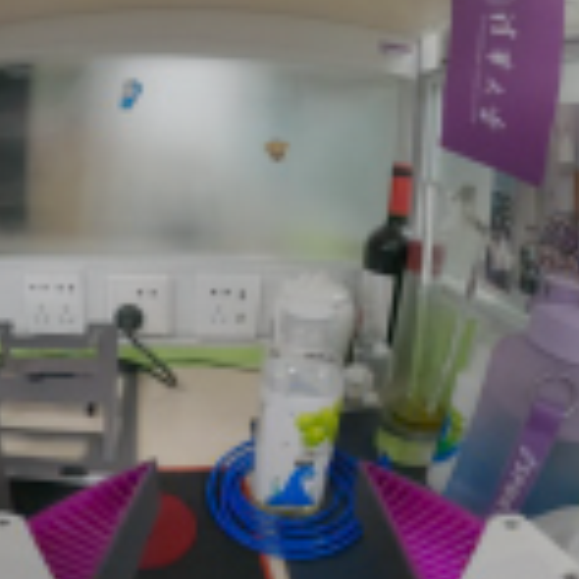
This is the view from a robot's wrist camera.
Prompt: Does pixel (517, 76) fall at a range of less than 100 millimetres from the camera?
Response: No

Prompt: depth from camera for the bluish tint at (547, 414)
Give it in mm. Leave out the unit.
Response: 205

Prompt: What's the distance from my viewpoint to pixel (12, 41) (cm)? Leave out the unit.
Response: 39.8

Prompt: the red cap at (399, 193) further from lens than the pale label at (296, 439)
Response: Yes

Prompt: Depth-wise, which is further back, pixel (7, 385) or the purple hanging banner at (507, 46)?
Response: pixel (7, 385)

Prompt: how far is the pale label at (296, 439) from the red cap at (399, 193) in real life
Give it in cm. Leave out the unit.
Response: 34.8

